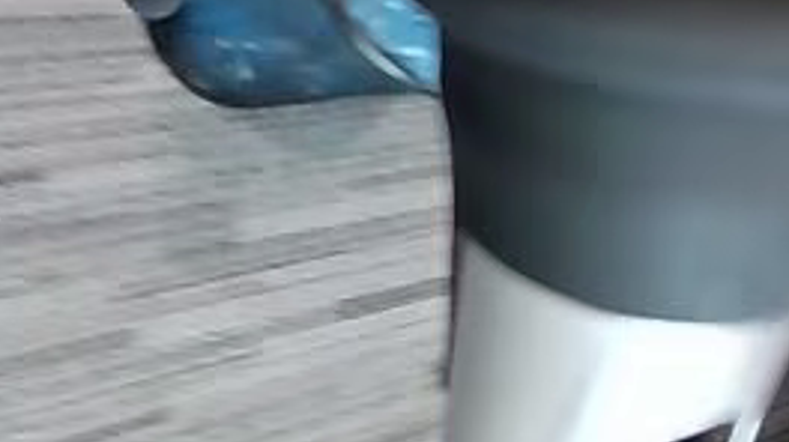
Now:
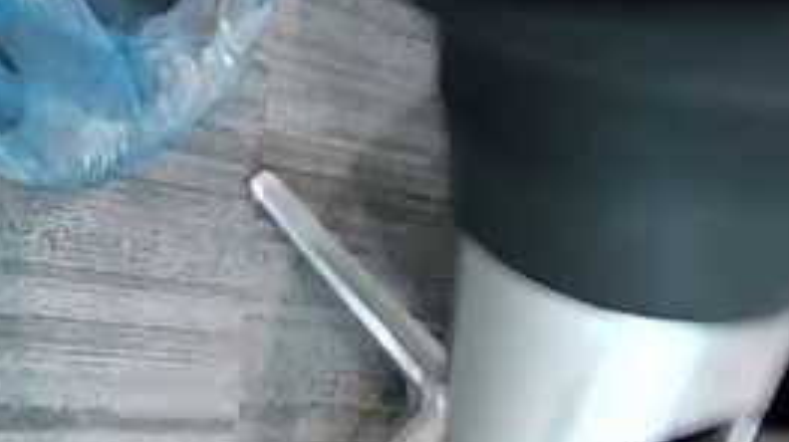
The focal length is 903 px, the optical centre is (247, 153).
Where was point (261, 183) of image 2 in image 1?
hidden
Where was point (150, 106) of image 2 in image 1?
hidden
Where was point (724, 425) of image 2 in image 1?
on the gripper
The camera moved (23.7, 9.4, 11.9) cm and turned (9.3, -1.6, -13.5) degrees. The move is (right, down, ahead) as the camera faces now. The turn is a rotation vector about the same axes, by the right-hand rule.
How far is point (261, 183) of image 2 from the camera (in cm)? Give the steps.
Match in image 1: hidden, so can't triangulate
Depth by eye: about 68.9 cm
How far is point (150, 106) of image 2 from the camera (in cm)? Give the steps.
Match in image 1: hidden, so can't triangulate
Depth by eye: about 37.3 cm
